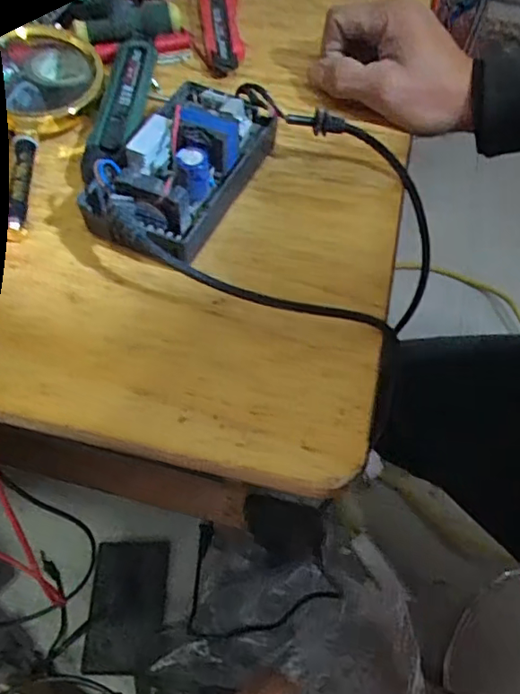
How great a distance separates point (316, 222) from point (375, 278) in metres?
0.05

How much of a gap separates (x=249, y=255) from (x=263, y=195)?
0.174ft

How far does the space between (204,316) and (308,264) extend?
7.1cm

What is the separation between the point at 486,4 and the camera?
1.22 m

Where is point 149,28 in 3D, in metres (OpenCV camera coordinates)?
(-0.083, -0.238, 0.407)

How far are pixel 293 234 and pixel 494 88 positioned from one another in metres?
0.18

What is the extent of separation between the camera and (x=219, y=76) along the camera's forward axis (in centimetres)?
41.0

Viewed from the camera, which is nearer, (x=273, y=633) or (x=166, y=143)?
(x=166, y=143)

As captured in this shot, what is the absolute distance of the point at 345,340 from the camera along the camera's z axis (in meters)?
0.29

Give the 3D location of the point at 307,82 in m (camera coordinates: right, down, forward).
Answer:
(0.035, -0.196, 0.405)

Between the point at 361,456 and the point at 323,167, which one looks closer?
the point at 361,456

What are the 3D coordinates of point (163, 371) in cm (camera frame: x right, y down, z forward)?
(-5.0, 1.3, 28.3)

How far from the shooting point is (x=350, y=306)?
313mm

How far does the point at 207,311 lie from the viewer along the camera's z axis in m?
0.30

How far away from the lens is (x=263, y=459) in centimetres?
26.0

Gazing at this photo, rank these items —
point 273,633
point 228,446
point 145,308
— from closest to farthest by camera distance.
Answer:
point 228,446 < point 145,308 < point 273,633

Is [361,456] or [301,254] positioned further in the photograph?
[301,254]

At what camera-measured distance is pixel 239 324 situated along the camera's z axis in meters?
0.30

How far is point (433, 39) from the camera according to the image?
369mm

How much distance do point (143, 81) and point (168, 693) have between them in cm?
58.6

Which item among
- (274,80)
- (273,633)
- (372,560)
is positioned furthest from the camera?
(372,560)

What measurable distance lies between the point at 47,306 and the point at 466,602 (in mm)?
671

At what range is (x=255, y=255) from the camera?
0.33 m
